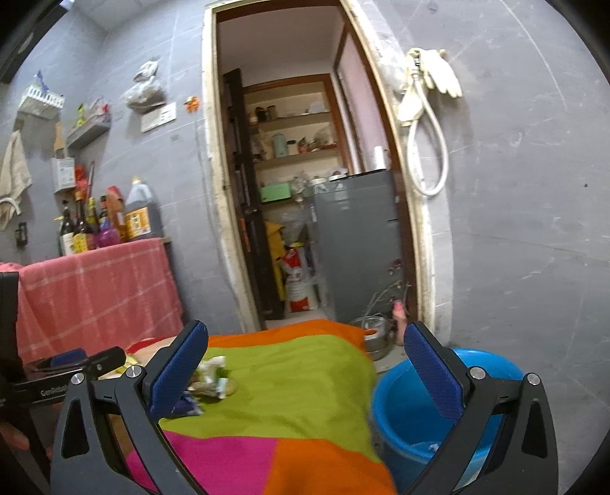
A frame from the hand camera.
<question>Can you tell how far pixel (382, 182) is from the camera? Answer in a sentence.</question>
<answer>The range from the camera to pixel (382, 182) is 114.9 centimeters.</answer>
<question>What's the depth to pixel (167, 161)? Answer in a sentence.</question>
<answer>The estimated depth of pixel (167, 161) from the camera is 73.5 centimeters.</answer>
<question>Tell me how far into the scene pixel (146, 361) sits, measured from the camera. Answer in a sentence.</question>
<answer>Pixel (146, 361) lies at roughly 34.5 centimeters from the camera.</answer>
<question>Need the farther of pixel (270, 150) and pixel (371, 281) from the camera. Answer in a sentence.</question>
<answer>Checking pixel (270, 150) against pixel (371, 281), the farther from the camera turns out to be pixel (270, 150).</answer>
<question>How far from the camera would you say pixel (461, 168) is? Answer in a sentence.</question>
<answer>Measured from the camera, pixel (461, 168) is 62.9 centimeters away.</answer>
